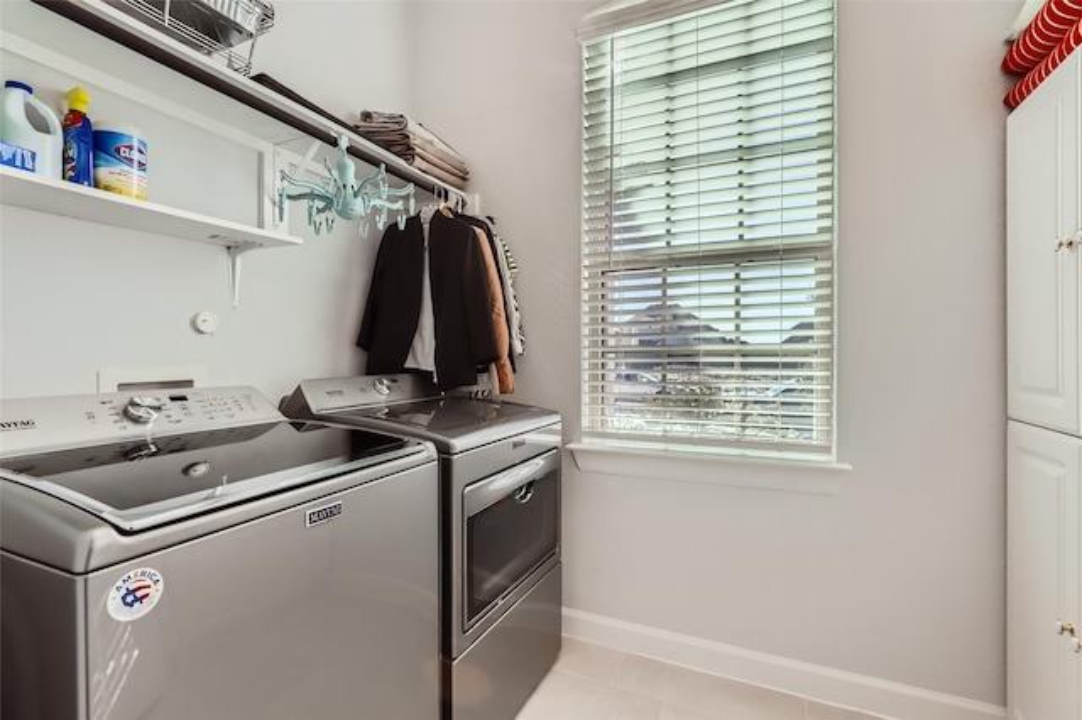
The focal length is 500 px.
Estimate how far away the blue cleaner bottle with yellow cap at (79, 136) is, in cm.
107.6
